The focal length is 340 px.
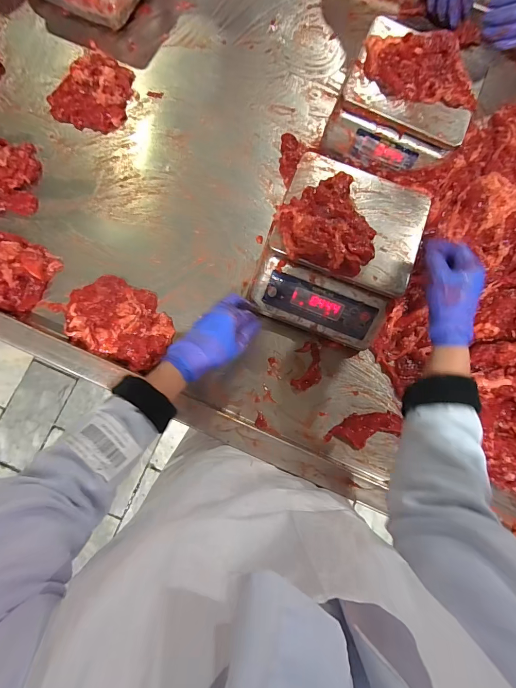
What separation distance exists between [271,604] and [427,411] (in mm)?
313

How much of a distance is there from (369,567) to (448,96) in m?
0.711

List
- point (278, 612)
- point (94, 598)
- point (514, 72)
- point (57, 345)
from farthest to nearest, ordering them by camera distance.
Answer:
1. point (514, 72)
2. point (57, 345)
3. point (94, 598)
4. point (278, 612)

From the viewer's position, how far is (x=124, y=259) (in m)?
0.601

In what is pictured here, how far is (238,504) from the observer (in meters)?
0.298

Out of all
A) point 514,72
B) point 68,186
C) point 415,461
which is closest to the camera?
point 415,461

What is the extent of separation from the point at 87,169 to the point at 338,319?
1.799ft

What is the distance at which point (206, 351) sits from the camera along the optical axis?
17.08 inches

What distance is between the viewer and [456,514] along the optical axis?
323 mm

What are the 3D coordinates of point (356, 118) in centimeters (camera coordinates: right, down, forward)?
(17.5, -40.3, 59.9)

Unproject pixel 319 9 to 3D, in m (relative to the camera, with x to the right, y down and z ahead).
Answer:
(0.132, -0.718, 0.721)

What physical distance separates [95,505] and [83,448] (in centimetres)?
6.0

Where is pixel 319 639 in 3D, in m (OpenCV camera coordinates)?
(0.027, 0.130, 0.148)

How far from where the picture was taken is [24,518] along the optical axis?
0.279m

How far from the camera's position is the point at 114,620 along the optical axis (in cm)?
16.7

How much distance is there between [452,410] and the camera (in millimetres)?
379

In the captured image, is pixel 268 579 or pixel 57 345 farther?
pixel 57 345

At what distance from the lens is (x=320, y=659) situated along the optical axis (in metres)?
0.142

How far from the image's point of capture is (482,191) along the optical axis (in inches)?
23.28

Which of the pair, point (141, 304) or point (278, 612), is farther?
point (141, 304)

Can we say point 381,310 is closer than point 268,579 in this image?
No

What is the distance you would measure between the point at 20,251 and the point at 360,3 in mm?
880

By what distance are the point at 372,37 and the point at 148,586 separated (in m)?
0.808
